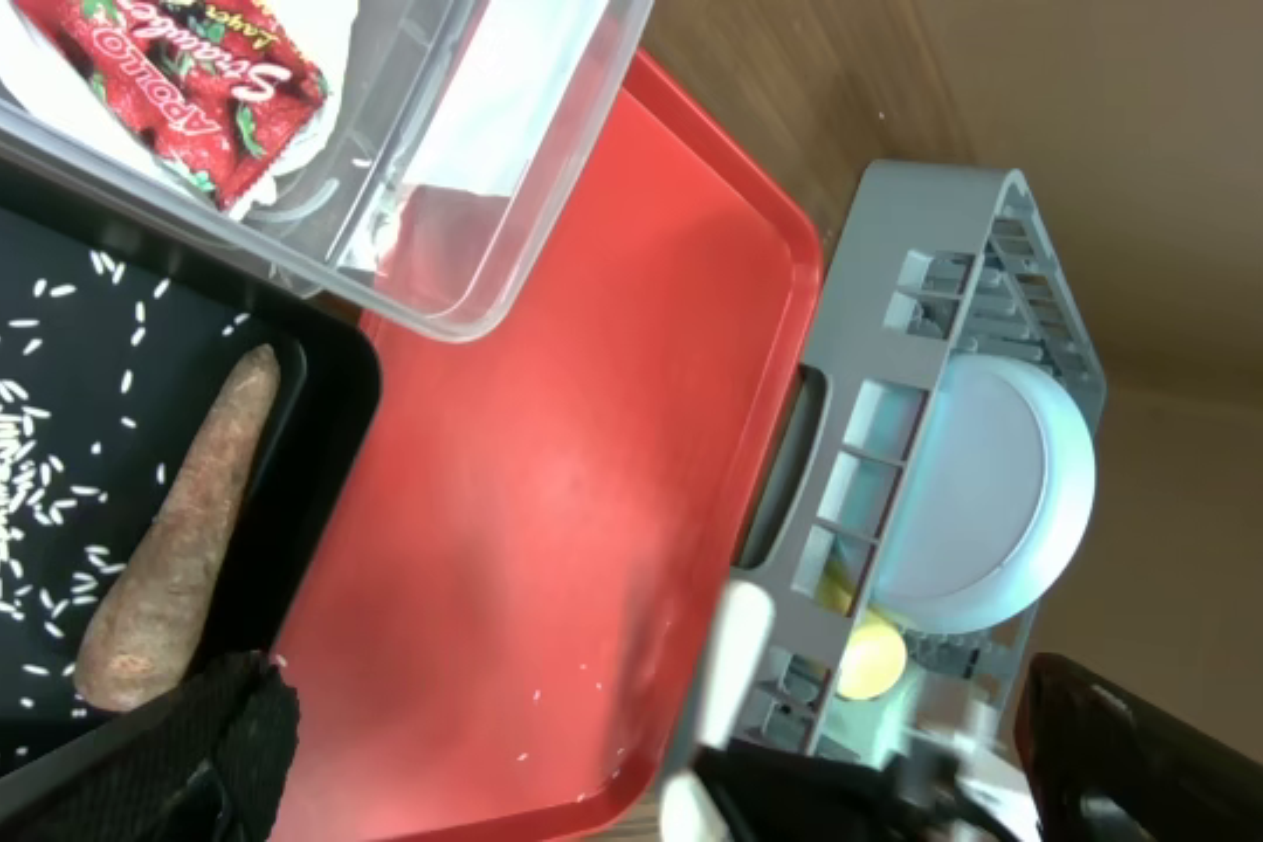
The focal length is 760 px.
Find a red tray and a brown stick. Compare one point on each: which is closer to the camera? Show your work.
Red tray: pixel (492, 646), depth ≈ 38.4 cm
Brown stick: pixel (143, 635), depth ≈ 23.7 cm
Comparison: 23.7 < 38.4
Answer: brown stick
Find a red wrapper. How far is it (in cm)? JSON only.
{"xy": [195, 68], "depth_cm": 21.5}
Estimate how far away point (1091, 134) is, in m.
0.595
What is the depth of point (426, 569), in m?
0.345
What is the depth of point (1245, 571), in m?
0.844
